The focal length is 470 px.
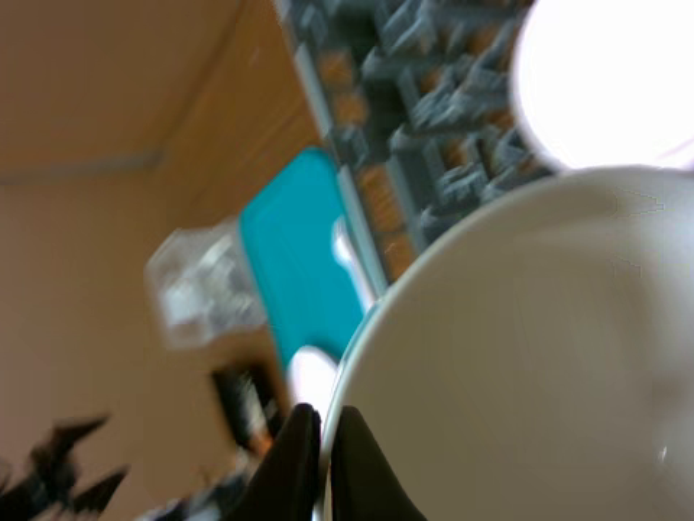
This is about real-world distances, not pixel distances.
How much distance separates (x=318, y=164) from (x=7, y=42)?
1.232 feet

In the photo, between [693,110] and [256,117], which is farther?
[256,117]

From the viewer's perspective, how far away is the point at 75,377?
995mm

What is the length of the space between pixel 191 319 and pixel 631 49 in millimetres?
871

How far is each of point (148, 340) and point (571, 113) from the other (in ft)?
3.540

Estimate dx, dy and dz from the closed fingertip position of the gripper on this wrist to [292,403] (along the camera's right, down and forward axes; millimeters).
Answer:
(-85, 198, 670)

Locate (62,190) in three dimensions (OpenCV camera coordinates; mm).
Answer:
(-647, -160, 1030)

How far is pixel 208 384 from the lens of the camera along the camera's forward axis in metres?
1.141

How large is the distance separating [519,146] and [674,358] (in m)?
0.209

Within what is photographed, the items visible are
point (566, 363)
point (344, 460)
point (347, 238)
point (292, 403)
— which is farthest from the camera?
point (292, 403)

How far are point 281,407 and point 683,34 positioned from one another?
0.765 meters

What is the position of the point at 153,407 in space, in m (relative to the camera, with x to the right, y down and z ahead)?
(-0.451, 0.343, 1.072)

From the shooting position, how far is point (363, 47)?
0.369m

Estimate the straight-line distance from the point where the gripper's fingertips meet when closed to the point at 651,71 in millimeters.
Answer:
179

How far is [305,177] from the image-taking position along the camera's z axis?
56.9cm

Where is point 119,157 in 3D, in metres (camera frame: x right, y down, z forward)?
(-0.505, -0.229, 1.010)

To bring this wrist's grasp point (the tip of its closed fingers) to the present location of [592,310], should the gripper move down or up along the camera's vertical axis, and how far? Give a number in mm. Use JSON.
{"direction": "up", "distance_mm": 21}

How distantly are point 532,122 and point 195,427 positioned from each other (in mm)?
1104

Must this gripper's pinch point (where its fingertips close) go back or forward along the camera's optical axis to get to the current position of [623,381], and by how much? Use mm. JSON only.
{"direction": "forward", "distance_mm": 36}

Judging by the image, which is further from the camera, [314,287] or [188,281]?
[188,281]

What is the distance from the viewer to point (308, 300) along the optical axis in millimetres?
641

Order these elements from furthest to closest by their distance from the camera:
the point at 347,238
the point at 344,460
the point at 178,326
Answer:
the point at 178,326, the point at 347,238, the point at 344,460

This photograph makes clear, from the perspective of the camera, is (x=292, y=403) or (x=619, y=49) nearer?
(x=619, y=49)

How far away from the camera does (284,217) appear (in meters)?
0.640

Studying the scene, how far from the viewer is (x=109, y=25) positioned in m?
0.535

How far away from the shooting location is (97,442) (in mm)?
999

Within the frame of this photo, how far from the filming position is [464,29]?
13.57 inches
